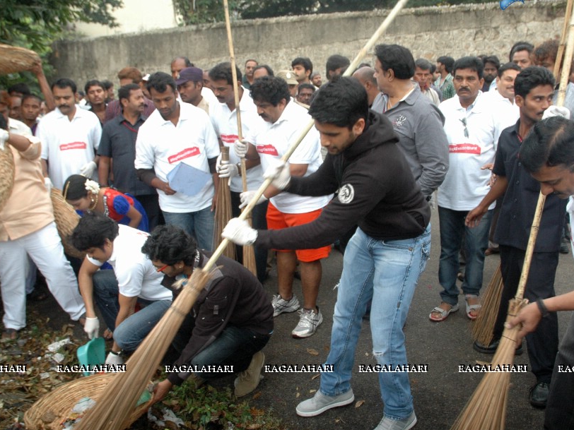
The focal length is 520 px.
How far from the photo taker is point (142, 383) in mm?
2728

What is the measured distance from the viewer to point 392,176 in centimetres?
265

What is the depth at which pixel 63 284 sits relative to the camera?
4.70 m

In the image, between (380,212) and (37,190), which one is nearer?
(380,212)

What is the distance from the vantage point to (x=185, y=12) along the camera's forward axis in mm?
17117

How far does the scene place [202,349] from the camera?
352cm

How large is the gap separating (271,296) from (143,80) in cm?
382

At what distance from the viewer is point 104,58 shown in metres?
14.9

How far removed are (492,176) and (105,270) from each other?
3308 millimetres

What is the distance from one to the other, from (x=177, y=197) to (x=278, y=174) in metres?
2.03

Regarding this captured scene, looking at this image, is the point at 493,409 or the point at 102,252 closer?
the point at 493,409

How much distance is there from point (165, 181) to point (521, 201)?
3.02m

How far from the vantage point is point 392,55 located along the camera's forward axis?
3597 millimetres

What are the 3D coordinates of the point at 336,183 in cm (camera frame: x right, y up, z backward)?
(30, 19, -319)

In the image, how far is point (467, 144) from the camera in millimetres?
4336

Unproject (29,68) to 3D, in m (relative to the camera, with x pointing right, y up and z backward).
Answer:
(-2.62, 1.50, -5.38)

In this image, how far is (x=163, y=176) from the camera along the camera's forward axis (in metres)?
4.81

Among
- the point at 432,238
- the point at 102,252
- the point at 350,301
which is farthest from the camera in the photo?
the point at 432,238

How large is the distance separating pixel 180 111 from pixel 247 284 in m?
2.05

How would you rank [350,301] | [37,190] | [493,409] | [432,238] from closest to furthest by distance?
[493,409]
[350,301]
[37,190]
[432,238]

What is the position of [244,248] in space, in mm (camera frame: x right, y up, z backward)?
(-360, -285, -4506)

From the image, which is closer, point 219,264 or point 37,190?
point 219,264

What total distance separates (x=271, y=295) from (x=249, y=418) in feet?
5.68
